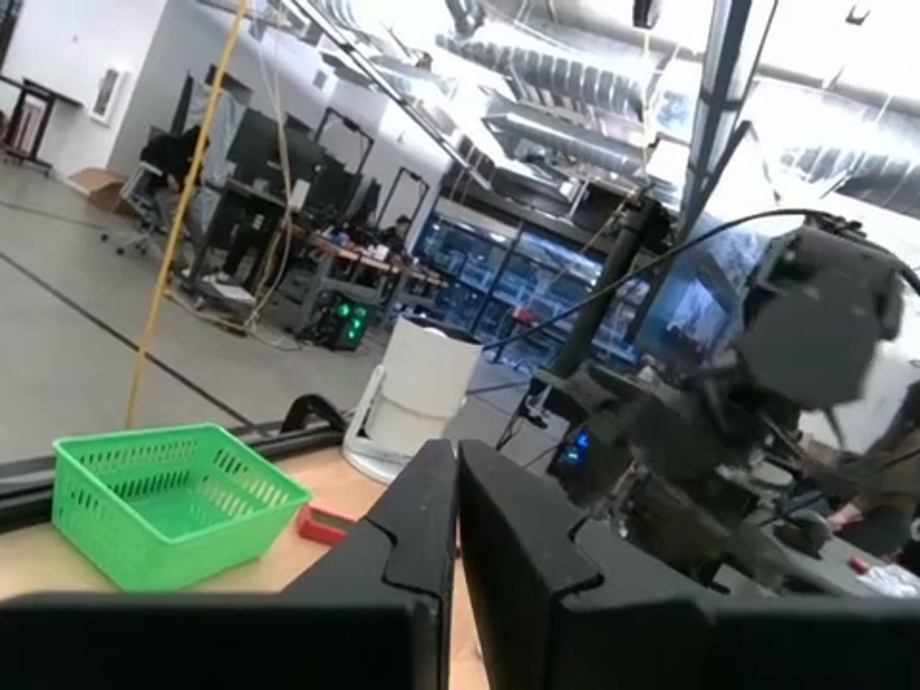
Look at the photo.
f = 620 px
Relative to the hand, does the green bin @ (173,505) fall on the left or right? Left
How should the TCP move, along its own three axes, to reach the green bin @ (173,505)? 17.8 centimeters left, 21.5 centimeters down and 30.5 centimeters forward
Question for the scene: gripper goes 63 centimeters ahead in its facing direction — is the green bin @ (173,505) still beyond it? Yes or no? No
